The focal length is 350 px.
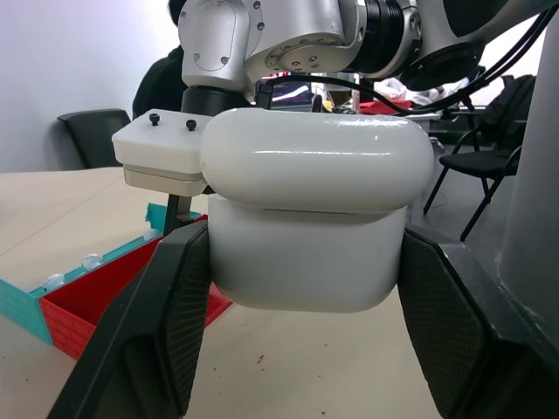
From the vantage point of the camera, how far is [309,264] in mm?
83

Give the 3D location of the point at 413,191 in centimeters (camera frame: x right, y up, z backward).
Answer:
(2.9, 0.4, -7.4)

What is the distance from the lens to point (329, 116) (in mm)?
75

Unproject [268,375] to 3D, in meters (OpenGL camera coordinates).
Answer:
(-0.006, -0.103, -0.214)

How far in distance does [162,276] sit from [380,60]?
261mm

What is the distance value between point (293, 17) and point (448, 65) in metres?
0.134

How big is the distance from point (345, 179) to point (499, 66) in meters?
0.292

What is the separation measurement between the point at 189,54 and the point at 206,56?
14 millimetres

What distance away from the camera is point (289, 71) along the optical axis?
0.847 ft

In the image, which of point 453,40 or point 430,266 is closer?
point 430,266

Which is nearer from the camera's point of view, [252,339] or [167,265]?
[167,265]

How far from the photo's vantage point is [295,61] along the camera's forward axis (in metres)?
0.248

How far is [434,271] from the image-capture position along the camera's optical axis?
7.5cm

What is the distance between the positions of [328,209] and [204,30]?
0.687 ft

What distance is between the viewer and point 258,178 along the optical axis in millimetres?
72

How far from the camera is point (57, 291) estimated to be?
0.738ft

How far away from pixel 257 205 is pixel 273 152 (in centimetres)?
1.3

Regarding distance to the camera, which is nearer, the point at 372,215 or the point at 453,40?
the point at 372,215

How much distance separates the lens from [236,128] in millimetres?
73

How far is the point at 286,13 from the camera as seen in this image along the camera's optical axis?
223 mm

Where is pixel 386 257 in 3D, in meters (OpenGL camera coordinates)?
(0.027, -0.011, -0.084)
